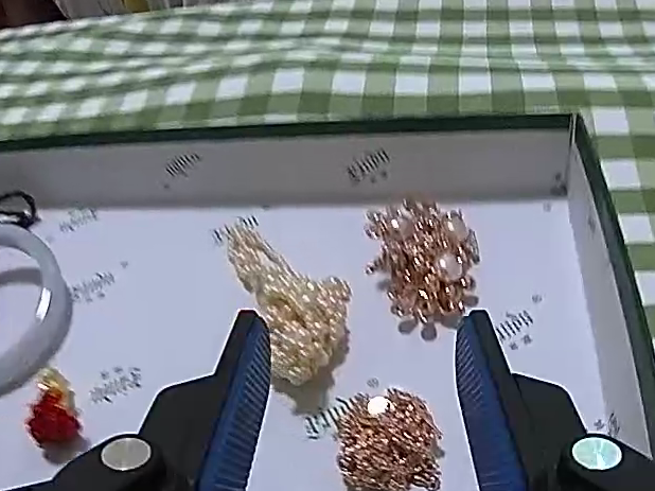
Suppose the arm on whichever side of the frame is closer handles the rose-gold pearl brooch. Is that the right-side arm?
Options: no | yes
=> yes
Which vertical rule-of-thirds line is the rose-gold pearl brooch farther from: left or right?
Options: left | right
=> left
